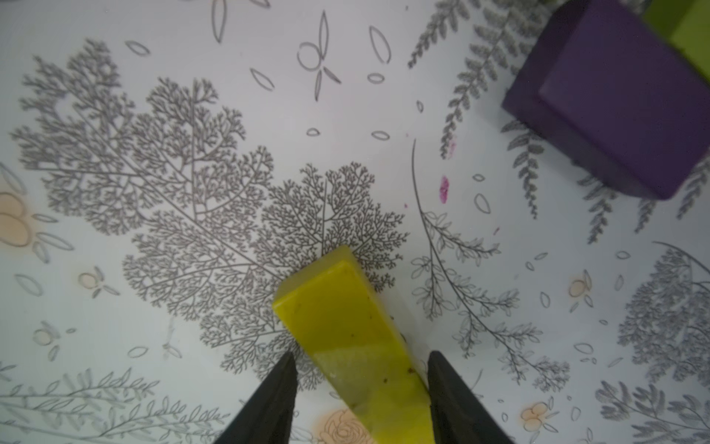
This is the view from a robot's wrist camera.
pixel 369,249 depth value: 9.0 centimeters.
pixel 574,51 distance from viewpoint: 6.5 centimeters.
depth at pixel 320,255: 8.9 centimeters.
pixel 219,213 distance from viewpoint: 8.1 centimeters.
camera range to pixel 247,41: 7.0 centimeters.
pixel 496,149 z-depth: 8.5 centimeters.
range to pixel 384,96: 7.7 centimeters.
